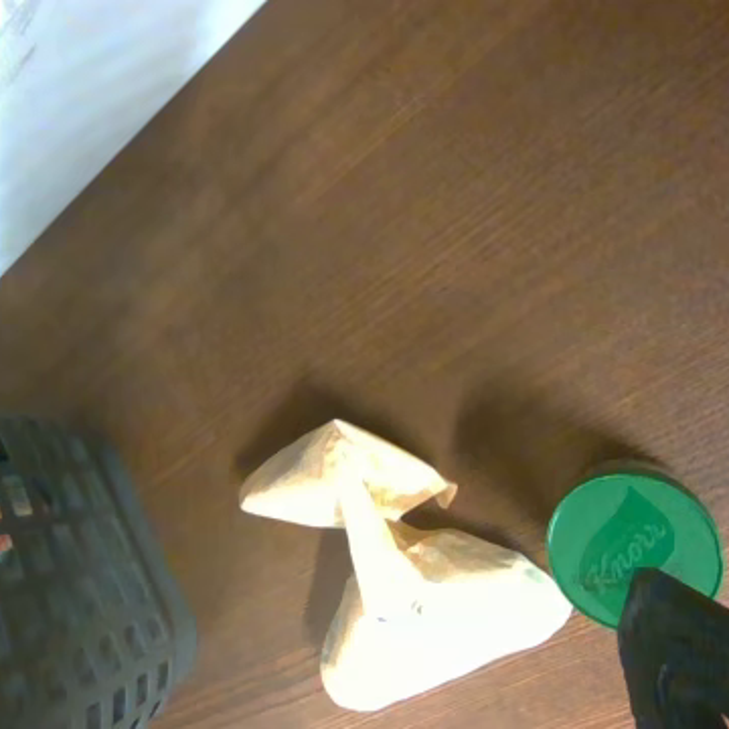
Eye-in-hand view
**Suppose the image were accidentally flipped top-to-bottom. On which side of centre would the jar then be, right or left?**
right

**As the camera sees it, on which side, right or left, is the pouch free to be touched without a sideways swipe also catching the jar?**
left

